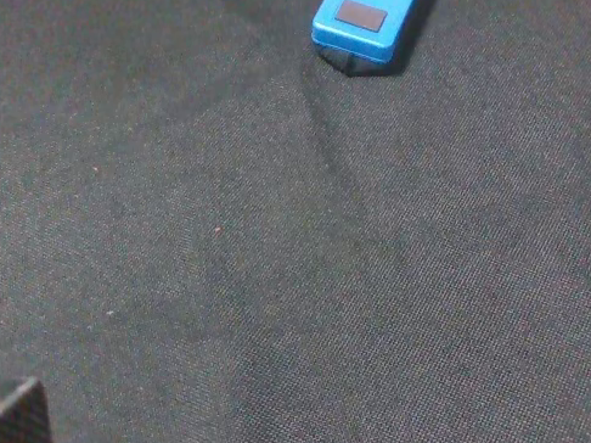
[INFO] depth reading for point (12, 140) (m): 0.457
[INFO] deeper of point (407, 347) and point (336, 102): point (336, 102)
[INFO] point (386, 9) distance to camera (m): 0.458
